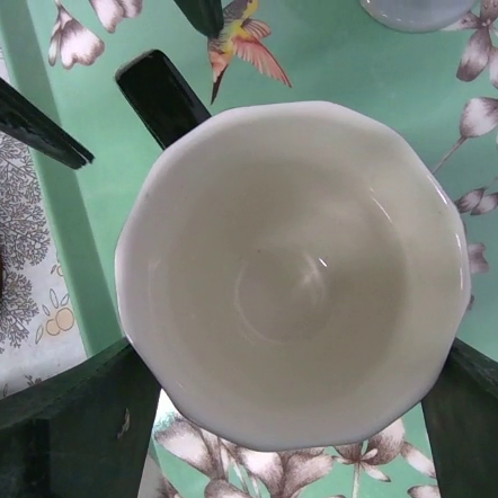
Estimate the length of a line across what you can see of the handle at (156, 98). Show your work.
True span ≈ 1.6 cm
Opposite edges: (137, 113), (184, 79)
Apparent span = √((184 - 137)² + (113 - 79)²) = 58 px
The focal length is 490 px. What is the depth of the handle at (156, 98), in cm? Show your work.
Distance from the camera = focal length · true span / apparent span = 490 · 1.6 / 58 = 13.5 cm
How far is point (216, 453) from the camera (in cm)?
23.4
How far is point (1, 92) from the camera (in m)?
0.12
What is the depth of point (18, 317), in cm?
24.6
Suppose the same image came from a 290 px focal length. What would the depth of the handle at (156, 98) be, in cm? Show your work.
Distance from the camera = focal length · true span / apparent span = 290 · 1.6 / 58 = 8.0 cm
